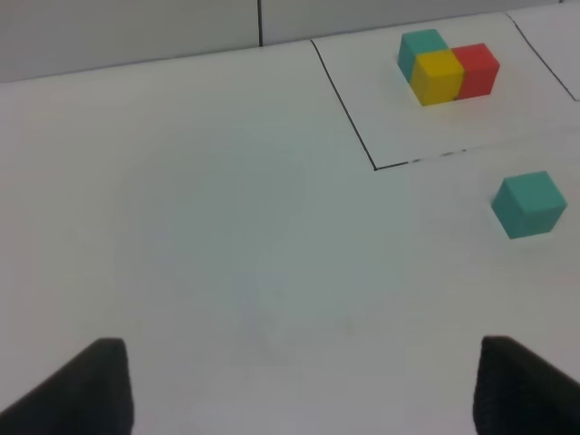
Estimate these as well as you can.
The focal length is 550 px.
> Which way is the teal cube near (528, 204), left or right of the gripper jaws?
To reach the teal cube near (528, 204), the hand has to go right.
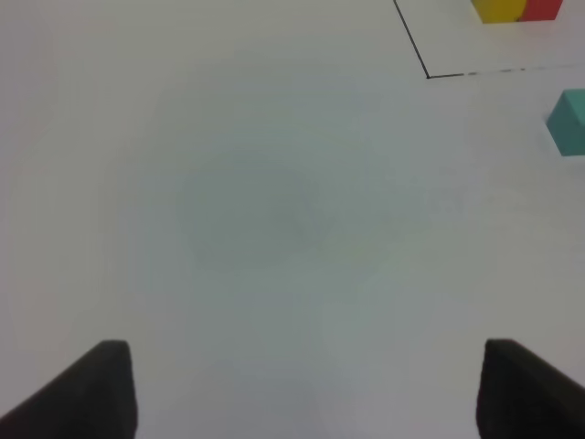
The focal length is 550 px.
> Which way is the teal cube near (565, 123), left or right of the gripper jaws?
To reach the teal cube near (565, 123), the hand has to go right.
